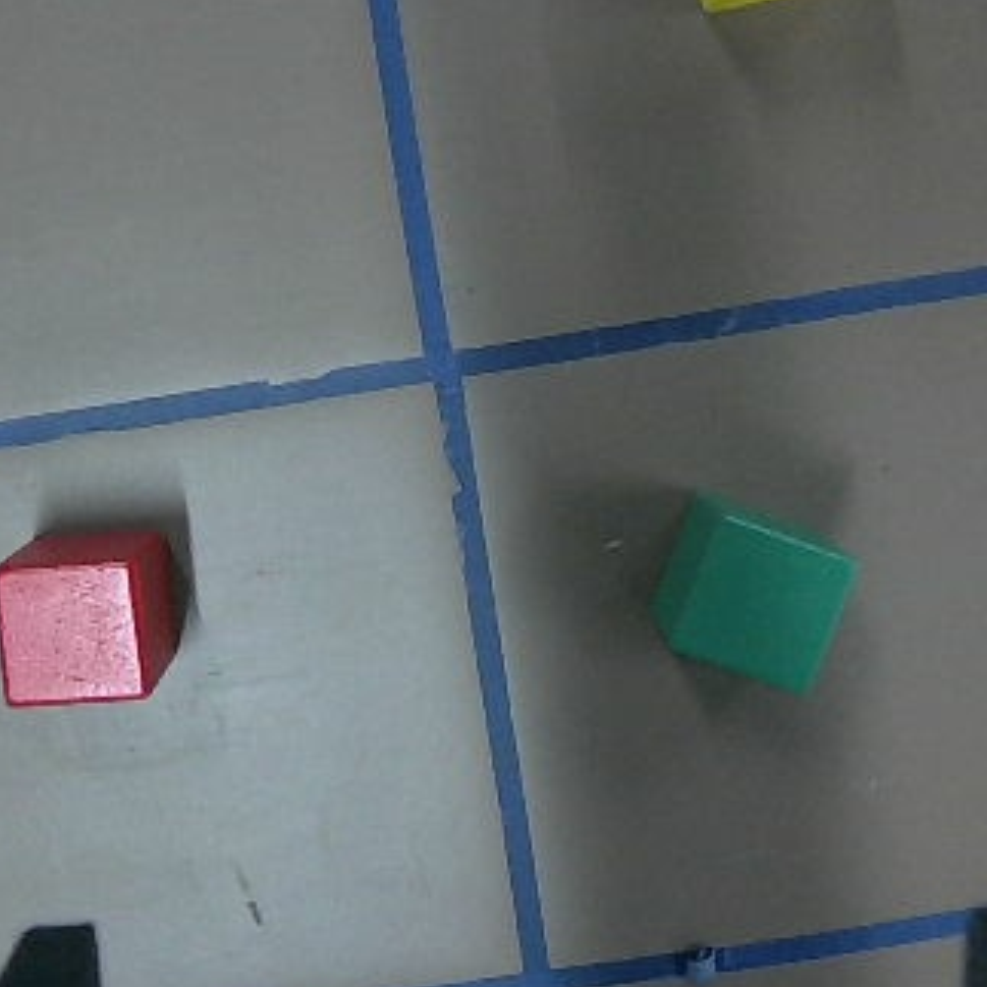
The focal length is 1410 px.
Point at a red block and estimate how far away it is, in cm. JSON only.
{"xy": [87, 615], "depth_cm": 46.5}
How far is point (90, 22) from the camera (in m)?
0.491
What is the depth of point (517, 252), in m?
0.501
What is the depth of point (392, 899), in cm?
53.4
